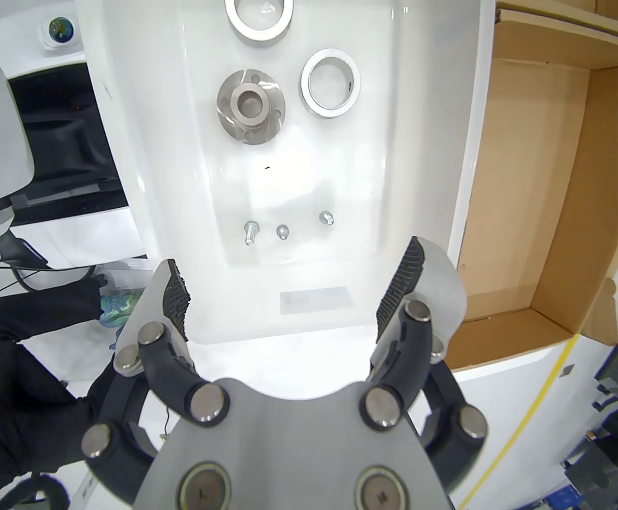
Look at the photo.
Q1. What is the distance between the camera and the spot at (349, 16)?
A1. 6.8 in from the camera.

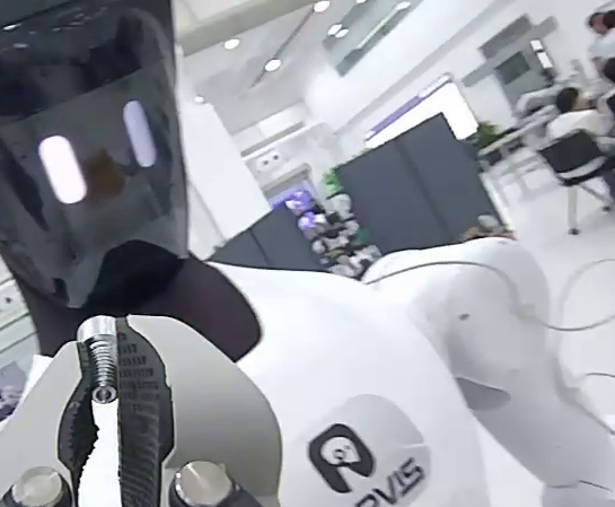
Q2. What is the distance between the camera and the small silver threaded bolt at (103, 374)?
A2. 4.5 in from the camera.

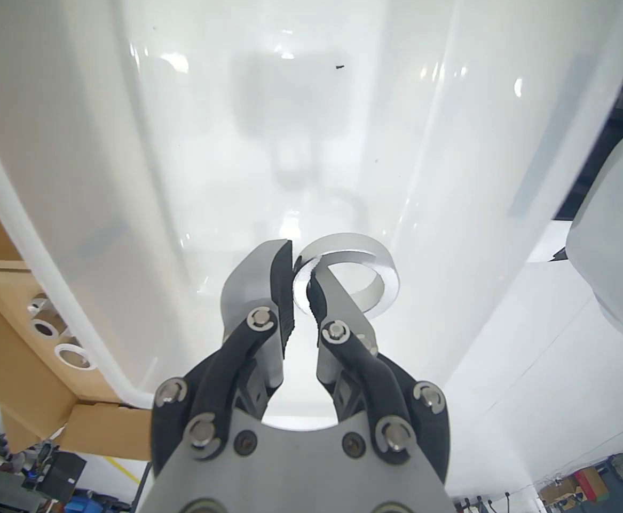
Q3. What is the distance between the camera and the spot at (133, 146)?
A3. 6.2 in from the camera.

